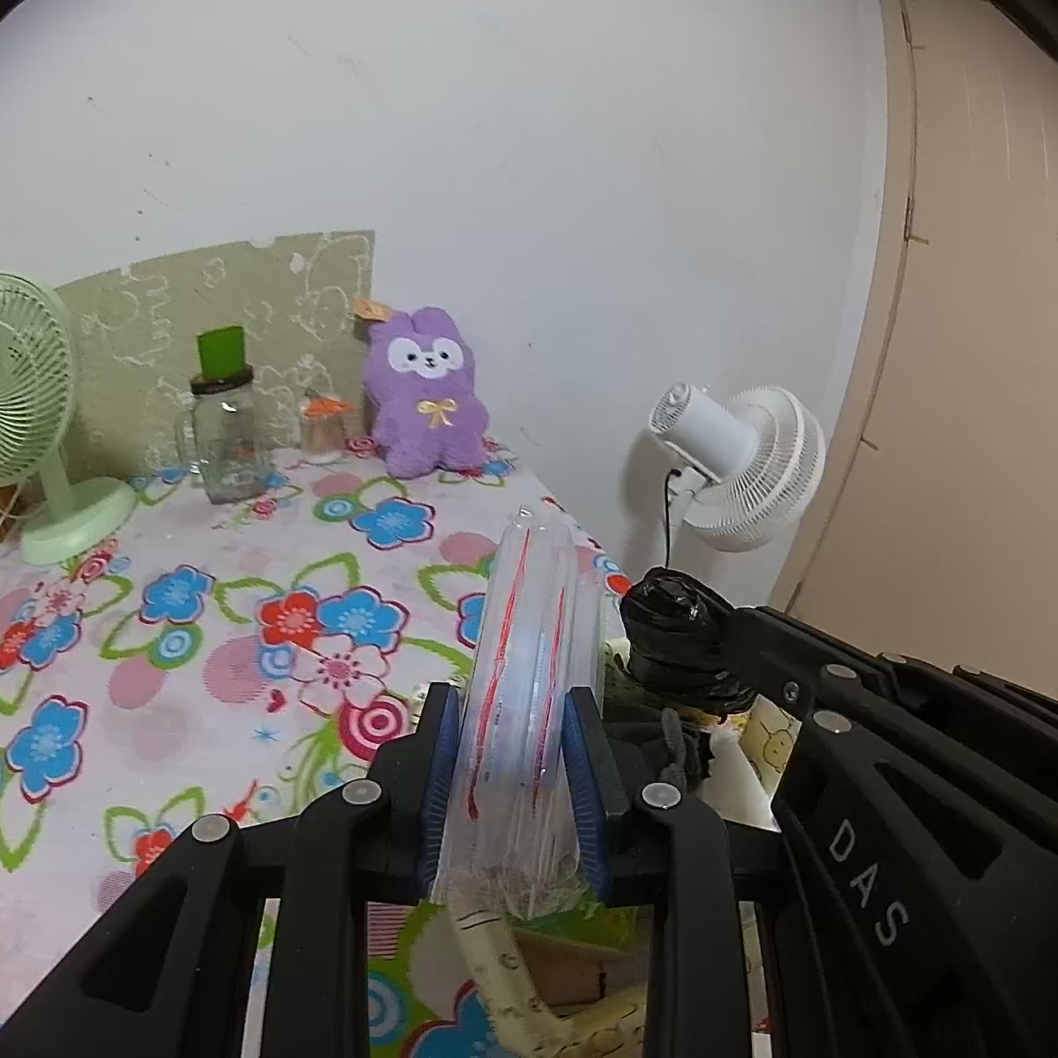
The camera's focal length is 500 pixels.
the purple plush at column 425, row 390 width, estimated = 13 cm
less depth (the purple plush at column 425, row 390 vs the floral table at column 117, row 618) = The floral table
